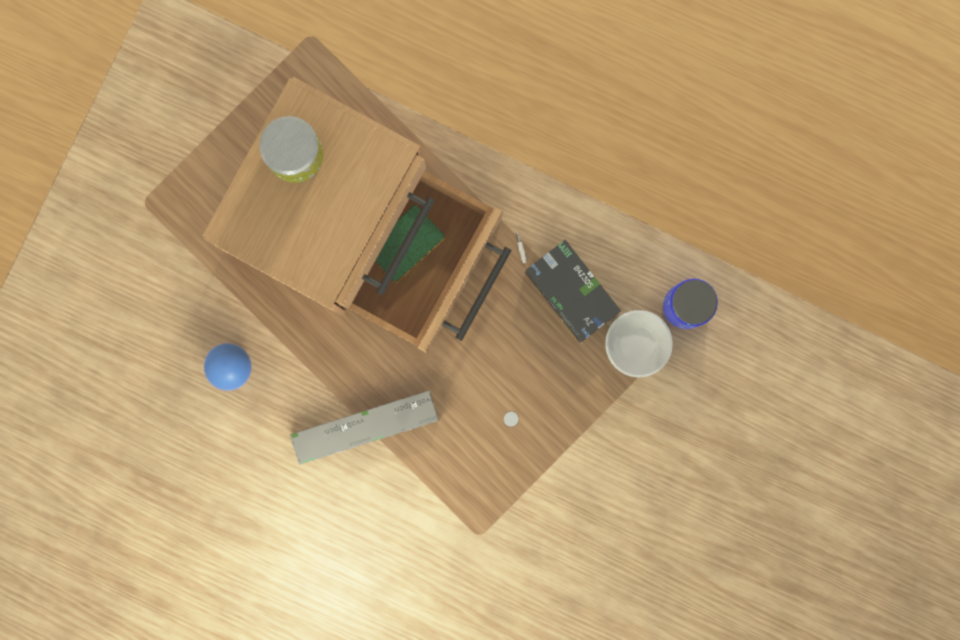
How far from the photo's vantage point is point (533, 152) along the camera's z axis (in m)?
3.872

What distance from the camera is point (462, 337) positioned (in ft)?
10.288

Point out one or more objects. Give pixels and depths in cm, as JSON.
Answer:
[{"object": "box", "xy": [572, 291], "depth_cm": 313.9}, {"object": "sponge", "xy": [417, 247], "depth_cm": 316.2}]

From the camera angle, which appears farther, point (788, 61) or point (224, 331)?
point (788, 61)

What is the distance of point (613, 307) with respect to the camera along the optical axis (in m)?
3.138

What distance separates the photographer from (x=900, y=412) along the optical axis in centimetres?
320.6

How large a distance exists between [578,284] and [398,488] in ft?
1.269

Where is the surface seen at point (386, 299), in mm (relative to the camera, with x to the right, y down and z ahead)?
(-132, -29, 3200)

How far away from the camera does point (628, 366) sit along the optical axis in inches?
125.74

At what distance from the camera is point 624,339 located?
10.513 feet

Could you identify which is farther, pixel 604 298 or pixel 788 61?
pixel 788 61

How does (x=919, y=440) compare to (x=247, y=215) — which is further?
(x=919, y=440)

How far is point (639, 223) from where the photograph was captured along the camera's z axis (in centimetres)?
321.5

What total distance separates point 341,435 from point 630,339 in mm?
429

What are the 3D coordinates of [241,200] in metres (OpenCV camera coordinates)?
(-0.310, -0.155, 2.947)

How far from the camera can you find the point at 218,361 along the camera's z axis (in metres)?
3.143

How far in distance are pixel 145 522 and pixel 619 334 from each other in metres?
0.720

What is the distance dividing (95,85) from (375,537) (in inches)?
43.48
